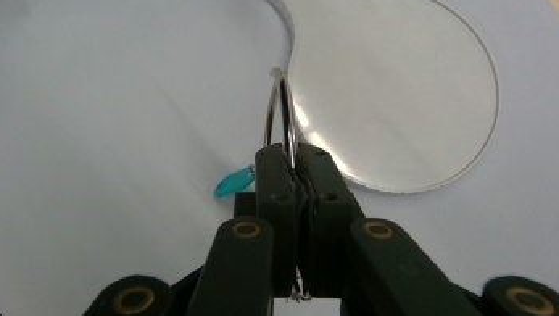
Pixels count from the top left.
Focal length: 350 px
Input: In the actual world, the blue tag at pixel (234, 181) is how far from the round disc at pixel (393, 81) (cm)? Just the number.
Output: 14.8
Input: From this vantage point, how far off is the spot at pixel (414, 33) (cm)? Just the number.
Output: 28.9
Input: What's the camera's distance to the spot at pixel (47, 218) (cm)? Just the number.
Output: 25.4
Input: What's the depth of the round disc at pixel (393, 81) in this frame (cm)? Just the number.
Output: 28.1
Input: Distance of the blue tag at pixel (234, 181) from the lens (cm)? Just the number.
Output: 26.7
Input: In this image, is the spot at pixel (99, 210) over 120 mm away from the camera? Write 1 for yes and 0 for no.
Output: 1
